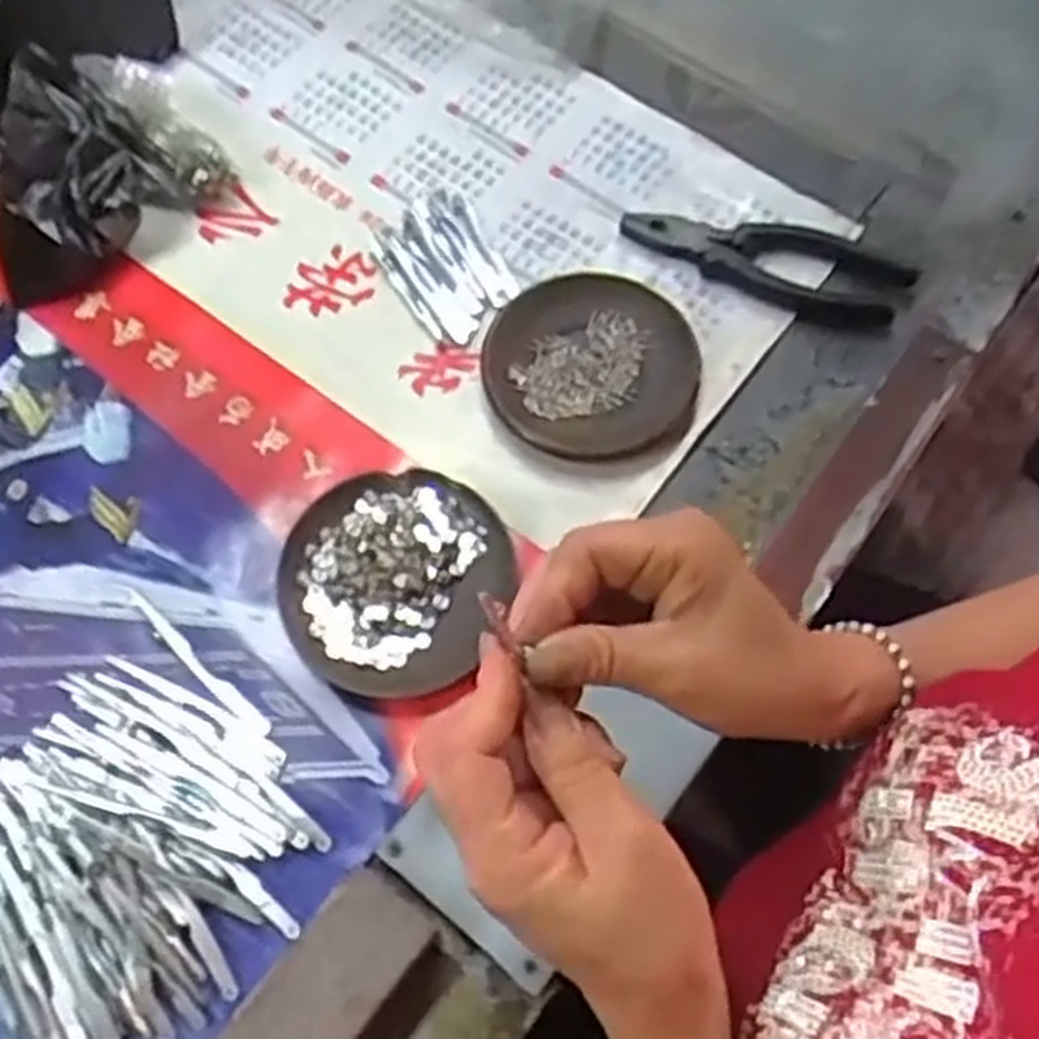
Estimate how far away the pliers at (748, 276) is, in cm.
60.2
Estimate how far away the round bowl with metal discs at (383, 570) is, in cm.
52.6
